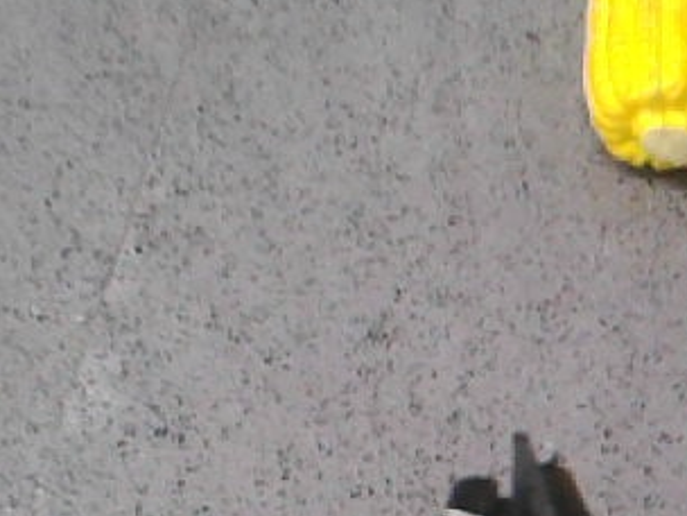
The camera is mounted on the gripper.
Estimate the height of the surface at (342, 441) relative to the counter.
0.0 centimeters

